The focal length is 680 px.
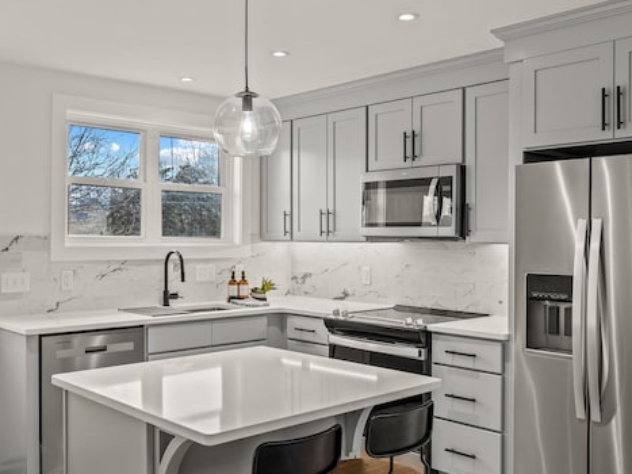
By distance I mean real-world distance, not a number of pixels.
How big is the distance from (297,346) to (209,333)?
626mm

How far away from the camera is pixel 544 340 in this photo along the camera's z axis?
3.12 metres

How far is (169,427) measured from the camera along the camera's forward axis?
182cm

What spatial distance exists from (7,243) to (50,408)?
1.07 metres

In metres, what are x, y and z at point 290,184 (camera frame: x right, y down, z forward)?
(-0.19, -0.39, 5.06)

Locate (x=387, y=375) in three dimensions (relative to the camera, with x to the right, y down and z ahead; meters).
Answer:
(0.26, 0.50, 2.45)

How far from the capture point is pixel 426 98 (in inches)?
162

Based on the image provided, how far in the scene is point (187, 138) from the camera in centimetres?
501

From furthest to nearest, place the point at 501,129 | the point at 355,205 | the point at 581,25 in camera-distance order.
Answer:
the point at 355,205 > the point at 501,129 > the point at 581,25

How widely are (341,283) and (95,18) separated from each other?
2.68 metres

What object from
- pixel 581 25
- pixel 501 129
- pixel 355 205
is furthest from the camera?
pixel 355 205

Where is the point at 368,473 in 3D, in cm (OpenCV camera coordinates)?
(18, 80, 229)

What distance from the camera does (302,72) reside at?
4256mm

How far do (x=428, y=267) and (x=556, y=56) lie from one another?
1718 mm

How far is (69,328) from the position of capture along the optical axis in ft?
12.0

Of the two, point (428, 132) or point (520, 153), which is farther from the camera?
point (428, 132)

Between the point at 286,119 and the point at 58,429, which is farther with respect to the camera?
the point at 286,119

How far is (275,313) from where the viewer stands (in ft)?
15.2

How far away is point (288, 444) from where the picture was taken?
1846 millimetres

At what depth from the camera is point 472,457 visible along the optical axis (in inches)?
137

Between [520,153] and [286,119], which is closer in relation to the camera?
[520,153]

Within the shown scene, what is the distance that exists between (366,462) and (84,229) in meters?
2.85

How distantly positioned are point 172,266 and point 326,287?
120 cm
